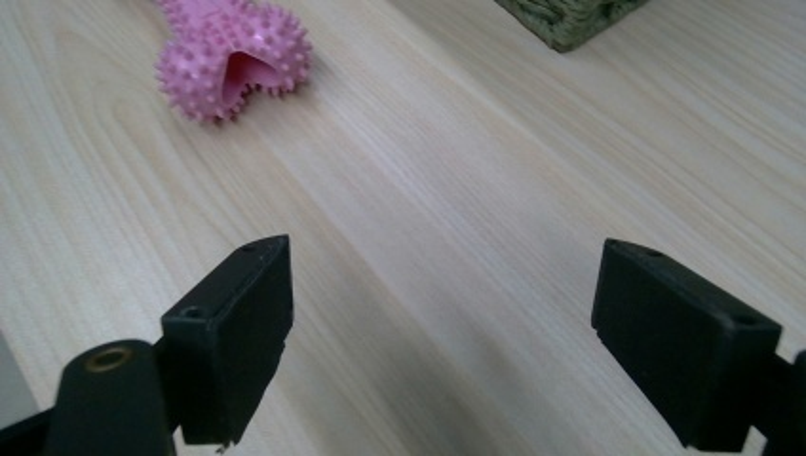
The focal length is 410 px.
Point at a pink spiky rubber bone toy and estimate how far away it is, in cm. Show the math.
Position in the image: (236, 52)
Opposite edges: (160, 59), (308, 59)
Apparent size = 308 − 160 = 148 px
Actual size ≈ 5.3 cm
Distance = focal length × actual size ÷ apparent size = 410 × 5.3 ÷ 148 = 14.7 cm
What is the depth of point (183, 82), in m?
0.146
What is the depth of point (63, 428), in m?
0.048
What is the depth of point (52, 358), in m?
0.134
